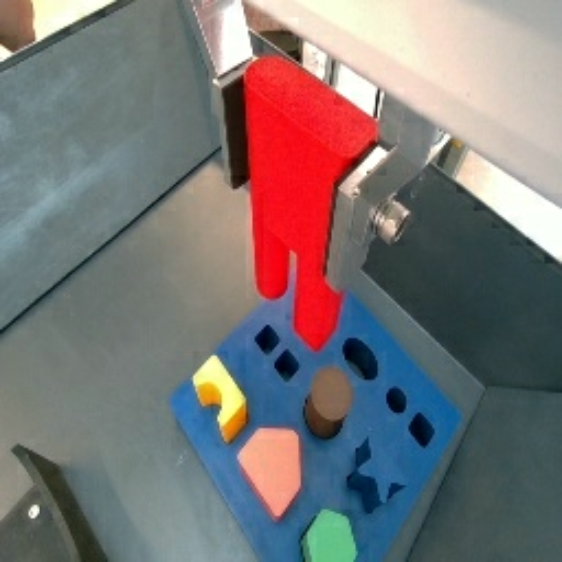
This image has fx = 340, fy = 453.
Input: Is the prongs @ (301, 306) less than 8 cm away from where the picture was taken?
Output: No.
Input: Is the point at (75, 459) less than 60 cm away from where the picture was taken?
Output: Yes.
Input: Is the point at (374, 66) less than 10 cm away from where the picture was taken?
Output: Yes.
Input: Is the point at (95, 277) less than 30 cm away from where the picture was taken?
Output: No.
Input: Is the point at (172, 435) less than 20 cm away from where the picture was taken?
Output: No.
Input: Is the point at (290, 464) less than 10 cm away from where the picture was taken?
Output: No.
